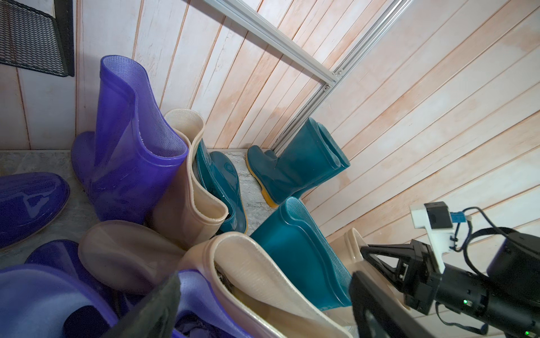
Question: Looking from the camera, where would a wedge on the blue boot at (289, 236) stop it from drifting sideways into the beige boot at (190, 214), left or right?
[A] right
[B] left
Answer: B

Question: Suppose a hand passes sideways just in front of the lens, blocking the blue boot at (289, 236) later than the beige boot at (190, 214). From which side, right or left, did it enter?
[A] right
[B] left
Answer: B

